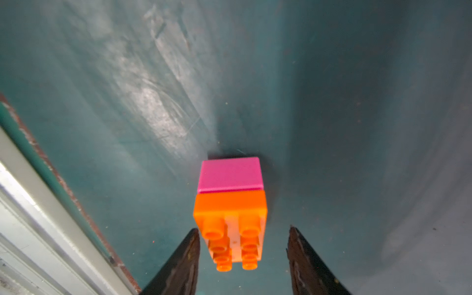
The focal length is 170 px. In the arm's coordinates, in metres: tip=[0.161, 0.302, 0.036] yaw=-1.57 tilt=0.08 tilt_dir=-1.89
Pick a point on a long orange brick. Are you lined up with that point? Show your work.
Long orange brick: at (229, 207)
Where the gripper would land: (244, 242)
Error right in the picture ≈ -0.009 m
Error up in the picture ≈ 0.035 m
Picture right, in the arm's axes = (cos(yaw), sin(yaw)) = (cos(-1.57), sin(-1.57)) = (0.001, -1.000)
Picture up, in the arm's axes = (-sin(yaw), cos(yaw)) = (1.000, 0.001)
Move = error right × picture right + error up × picture up = -0.009 × (0.001, -1.000) + 0.035 × (1.000, 0.001) = (0.035, 0.009) m
Target = tip + move = (0.161, 0.302) + (0.035, 0.009) = (0.196, 0.311) m
Length of the move = √(0.035² + 0.009²) = 0.036 m
Lined up (within 0.02 m)? 0.036 ≥ 0.02, so no
